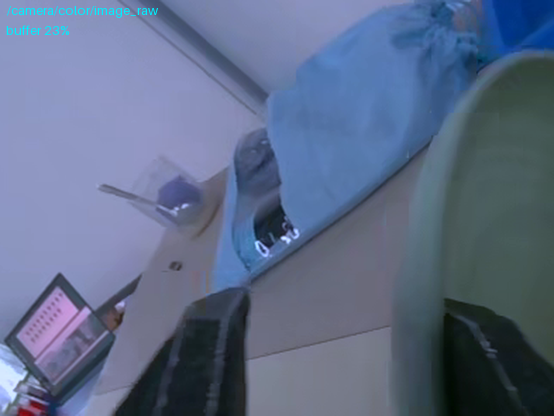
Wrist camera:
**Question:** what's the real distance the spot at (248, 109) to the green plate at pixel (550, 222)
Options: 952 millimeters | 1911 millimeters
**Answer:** 952 millimeters

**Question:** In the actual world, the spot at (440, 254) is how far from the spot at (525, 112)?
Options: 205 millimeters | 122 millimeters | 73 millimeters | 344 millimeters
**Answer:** 73 millimeters

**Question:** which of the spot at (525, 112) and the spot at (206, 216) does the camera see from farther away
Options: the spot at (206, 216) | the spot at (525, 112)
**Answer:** the spot at (206, 216)

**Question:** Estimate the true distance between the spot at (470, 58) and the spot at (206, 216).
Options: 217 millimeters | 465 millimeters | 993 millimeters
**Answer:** 465 millimeters

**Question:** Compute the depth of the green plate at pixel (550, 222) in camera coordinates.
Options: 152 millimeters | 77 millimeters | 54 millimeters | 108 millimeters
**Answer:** 152 millimeters

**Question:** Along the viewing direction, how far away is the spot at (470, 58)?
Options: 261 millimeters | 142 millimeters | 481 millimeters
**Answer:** 481 millimeters

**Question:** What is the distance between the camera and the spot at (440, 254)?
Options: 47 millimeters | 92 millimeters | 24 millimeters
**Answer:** 92 millimeters

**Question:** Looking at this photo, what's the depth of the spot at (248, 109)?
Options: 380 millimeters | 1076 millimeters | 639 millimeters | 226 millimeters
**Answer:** 1076 millimeters

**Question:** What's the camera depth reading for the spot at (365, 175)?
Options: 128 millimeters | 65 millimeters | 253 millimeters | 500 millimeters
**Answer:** 500 millimeters

